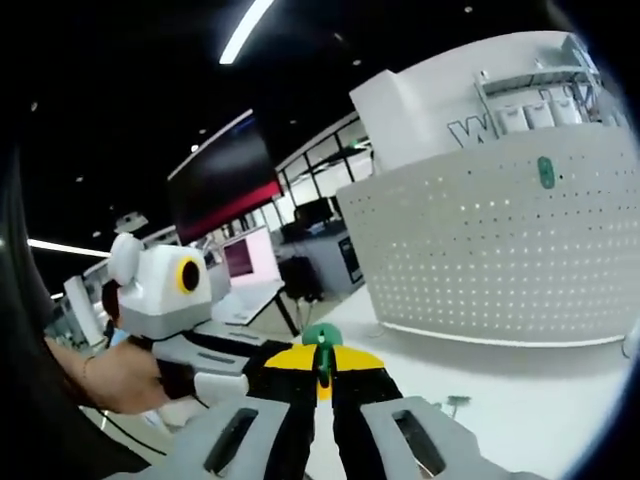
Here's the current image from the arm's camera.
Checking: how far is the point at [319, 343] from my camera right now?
0.120 metres
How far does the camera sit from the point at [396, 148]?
2.397 metres
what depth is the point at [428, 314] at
0.402 metres
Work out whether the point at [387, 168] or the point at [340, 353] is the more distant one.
the point at [387, 168]
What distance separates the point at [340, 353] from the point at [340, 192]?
0.403 metres
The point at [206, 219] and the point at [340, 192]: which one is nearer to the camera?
the point at [340, 192]
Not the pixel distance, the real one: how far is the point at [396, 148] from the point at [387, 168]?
0.308 metres
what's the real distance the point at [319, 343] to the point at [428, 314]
0.373 metres
